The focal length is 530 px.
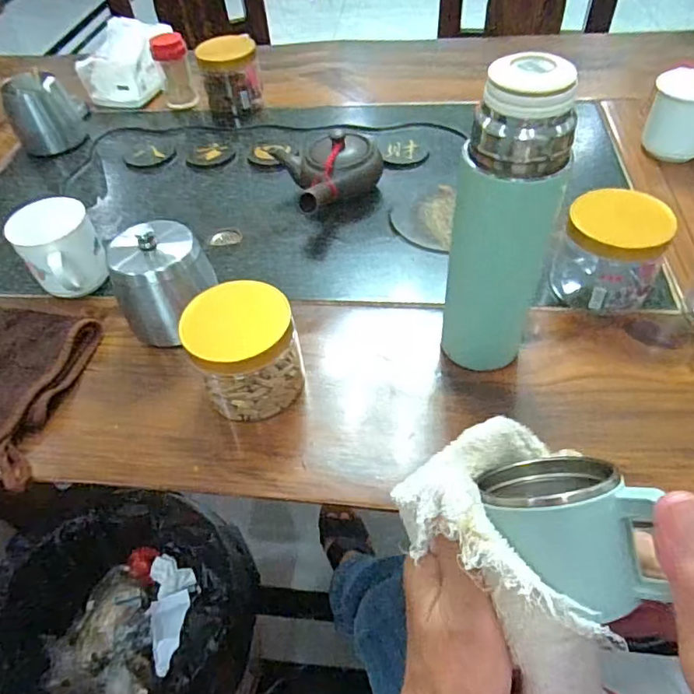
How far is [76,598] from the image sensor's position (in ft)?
2.61

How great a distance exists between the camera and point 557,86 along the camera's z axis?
29.0 cm

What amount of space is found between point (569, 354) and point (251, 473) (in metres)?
0.28

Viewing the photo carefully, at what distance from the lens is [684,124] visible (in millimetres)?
582

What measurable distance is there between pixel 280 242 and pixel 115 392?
235 millimetres

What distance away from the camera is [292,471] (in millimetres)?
400

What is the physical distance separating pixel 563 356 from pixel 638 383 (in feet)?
0.20

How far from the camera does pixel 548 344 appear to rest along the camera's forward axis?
45.9cm

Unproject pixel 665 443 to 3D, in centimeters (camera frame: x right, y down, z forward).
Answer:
(23.4, 7.1, 39.3)

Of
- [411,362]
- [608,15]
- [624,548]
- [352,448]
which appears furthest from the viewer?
[608,15]

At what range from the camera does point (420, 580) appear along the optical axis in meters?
0.25

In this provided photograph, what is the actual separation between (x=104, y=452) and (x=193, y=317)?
0.13 m

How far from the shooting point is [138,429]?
437mm

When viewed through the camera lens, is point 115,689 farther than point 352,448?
Yes

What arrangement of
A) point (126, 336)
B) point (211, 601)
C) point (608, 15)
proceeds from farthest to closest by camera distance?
point (608, 15), point (211, 601), point (126, 336)

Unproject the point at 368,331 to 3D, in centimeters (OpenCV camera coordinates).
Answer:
(2.0, -1.5, 49.1)

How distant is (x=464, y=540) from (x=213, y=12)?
5.276 feet

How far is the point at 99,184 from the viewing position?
2.265 ft

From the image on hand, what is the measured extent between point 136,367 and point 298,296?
163 mm

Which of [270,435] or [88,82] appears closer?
[270,435]

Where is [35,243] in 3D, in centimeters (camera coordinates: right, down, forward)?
(-28.7, -9.6, 49.2)

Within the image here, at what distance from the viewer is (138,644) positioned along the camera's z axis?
2.421 feet

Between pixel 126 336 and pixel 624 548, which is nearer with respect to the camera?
pixel 624 548
